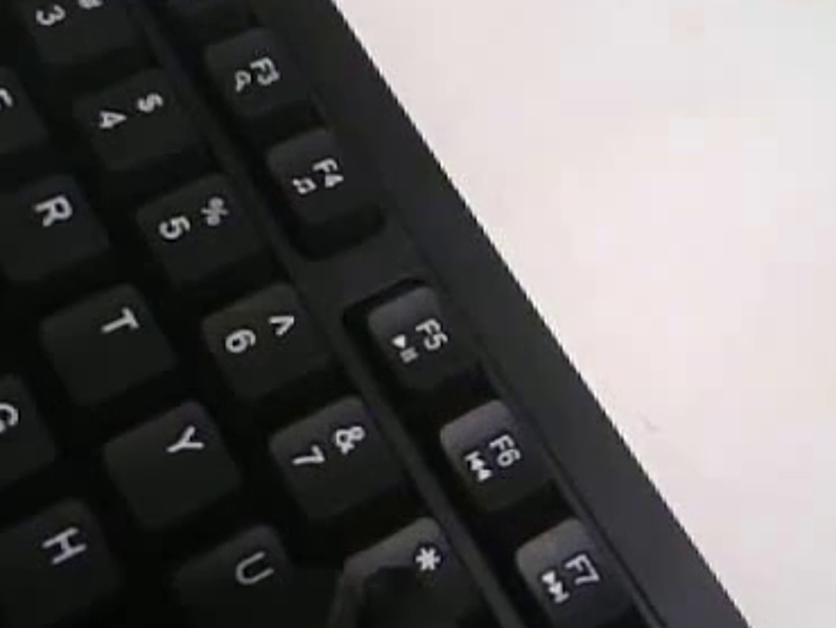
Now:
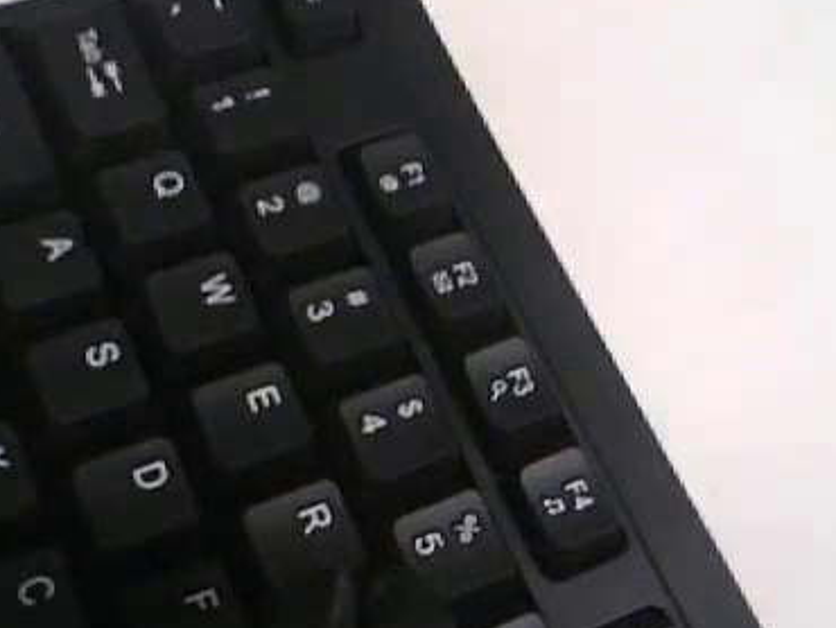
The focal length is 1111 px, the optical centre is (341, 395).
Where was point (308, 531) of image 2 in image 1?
[47, 221]
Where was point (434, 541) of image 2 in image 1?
[181, 222]
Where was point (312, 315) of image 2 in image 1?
[43, 20]
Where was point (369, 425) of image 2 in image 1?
[108, 120]
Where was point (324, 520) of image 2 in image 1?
[63, 210]
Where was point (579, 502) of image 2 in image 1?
[329, 178]
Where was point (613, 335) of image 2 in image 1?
[388, 57]
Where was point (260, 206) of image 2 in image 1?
out of view
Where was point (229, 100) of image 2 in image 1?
out of view
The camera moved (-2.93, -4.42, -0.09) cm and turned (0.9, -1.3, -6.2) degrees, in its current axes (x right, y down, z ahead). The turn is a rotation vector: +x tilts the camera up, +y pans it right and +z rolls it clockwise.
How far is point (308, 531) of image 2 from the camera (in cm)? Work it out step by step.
Same point in image 1: (47, 221)
Lens distortion: small
With the camera's turn undone = (47, 221) rotated by (-0.9, 1.3, 6.2) degrees = (94, 211)
Parallax in y = 211 − 531 = -320 px
Pixels from centre = 211 − 395 = -184 px
Depth = (focal length × move down − pixels from centre × move ahead) / parallax = (1111 × (-4.42) − (-184) × (-0.09)) / (-320) = (-4910.62 − 16.56) / (-320) = -4927.18 / (-320) = 15.4 cm
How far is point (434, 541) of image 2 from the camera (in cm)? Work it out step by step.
Same point in image 1: (181, 222)
Lens distortion: small
With the camera's turn undone = (181, 222) rotated by (-0.9, 1.3, 6.2) degrees = (226, 225)
Parallax in y = 225 − 541 = -316 px
Pixels from centre = 225 − 395 = -170 px
Depth = (focal length × move down − pixels from centre × move ahead) / parallax = (1111 × (-4.42) − (-170) × (-0.09)) / (-316) = (-4910.62 − 15.3) / (-316) = -4925.92 / (-316) = 15.6 cm
